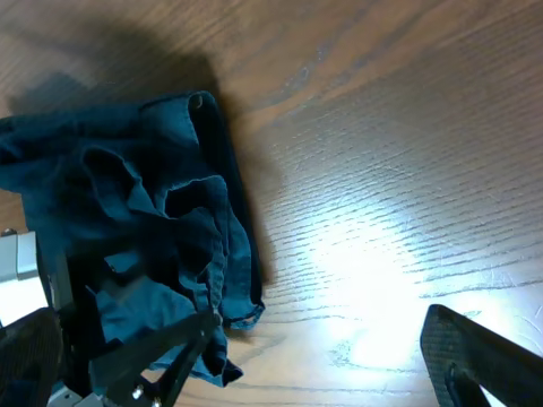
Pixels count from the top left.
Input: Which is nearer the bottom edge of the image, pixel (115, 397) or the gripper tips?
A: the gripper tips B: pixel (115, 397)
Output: B
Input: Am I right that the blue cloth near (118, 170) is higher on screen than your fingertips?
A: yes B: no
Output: A
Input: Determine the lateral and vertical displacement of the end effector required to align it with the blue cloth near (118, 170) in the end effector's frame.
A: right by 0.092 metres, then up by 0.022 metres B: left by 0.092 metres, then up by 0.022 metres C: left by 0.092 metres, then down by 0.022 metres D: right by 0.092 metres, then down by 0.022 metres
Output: C
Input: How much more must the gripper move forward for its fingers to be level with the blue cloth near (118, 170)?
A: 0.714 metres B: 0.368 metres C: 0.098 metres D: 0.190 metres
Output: D
